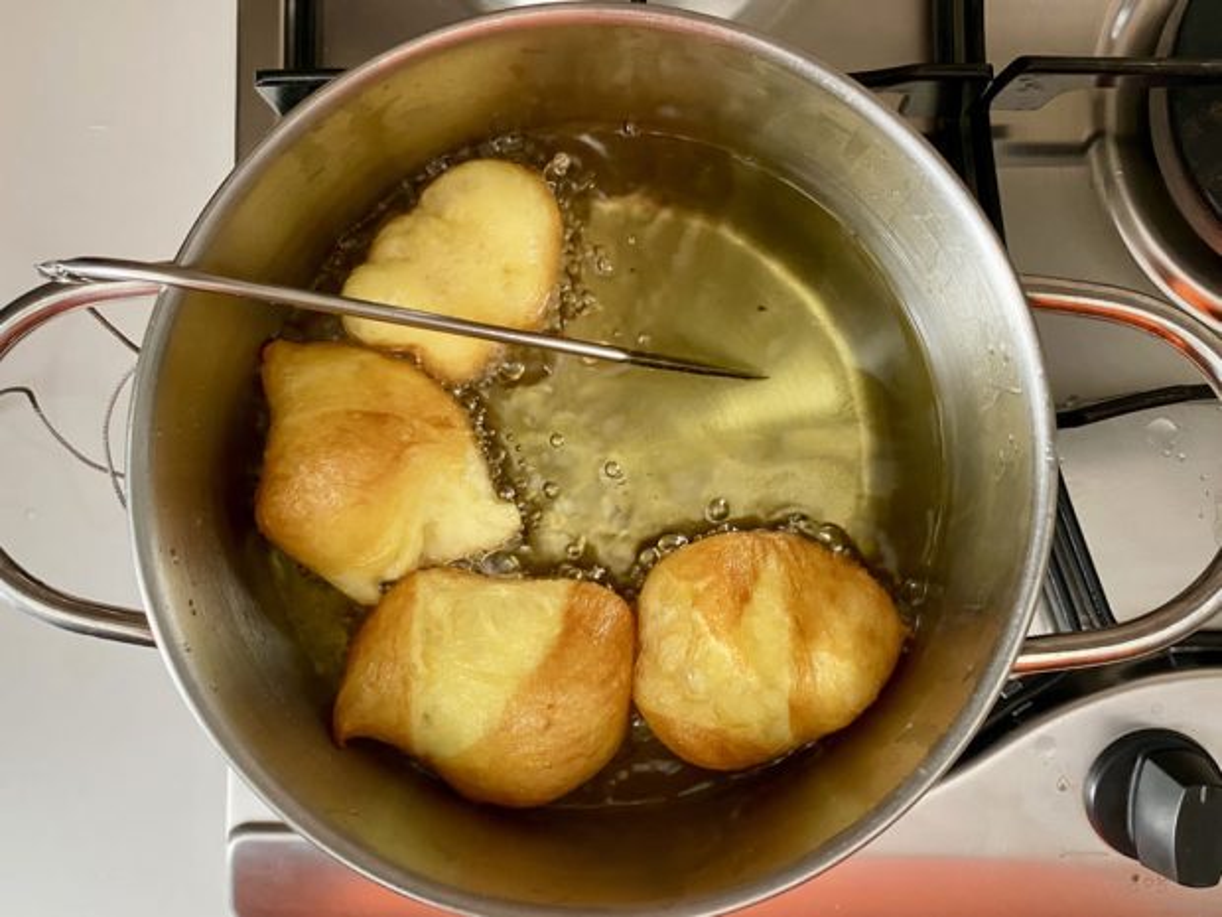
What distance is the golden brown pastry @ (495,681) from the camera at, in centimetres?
48.3
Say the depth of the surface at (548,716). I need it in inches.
18.9
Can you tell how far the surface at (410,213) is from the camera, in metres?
0.517
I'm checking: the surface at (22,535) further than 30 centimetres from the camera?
yes
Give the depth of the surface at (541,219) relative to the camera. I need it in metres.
0.513
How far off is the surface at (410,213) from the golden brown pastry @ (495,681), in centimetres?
14.2
